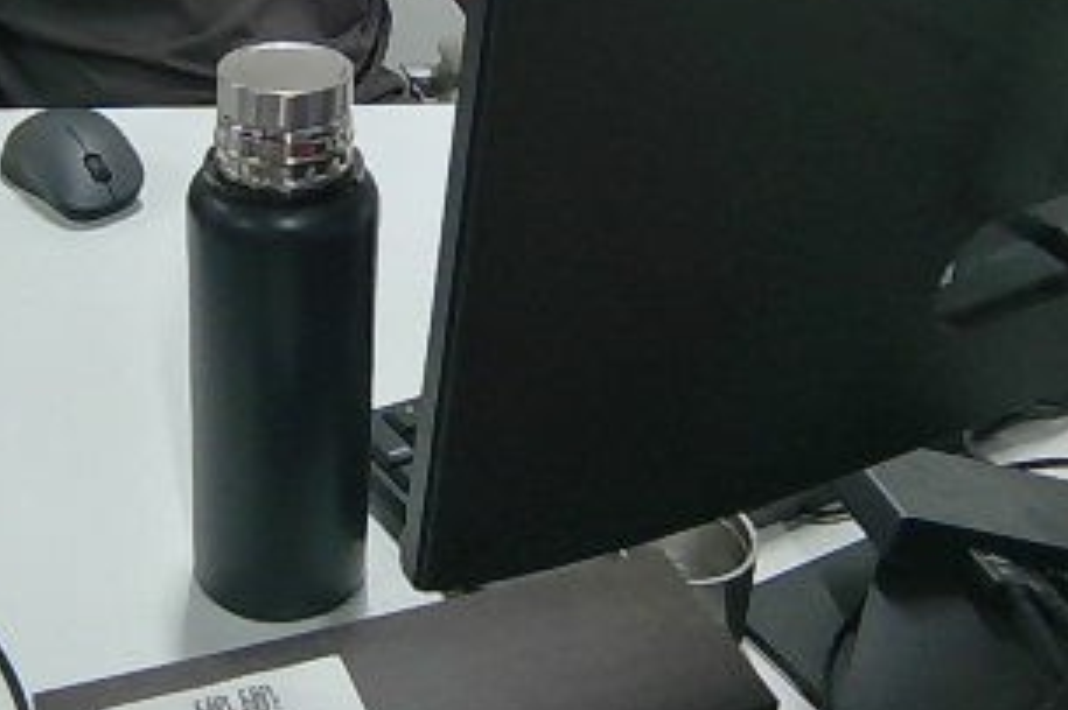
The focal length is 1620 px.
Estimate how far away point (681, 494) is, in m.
0.490
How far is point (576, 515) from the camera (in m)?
0.474
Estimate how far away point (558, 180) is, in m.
0.405
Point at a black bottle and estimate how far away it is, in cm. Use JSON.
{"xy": [285, 204], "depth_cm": 56.9}
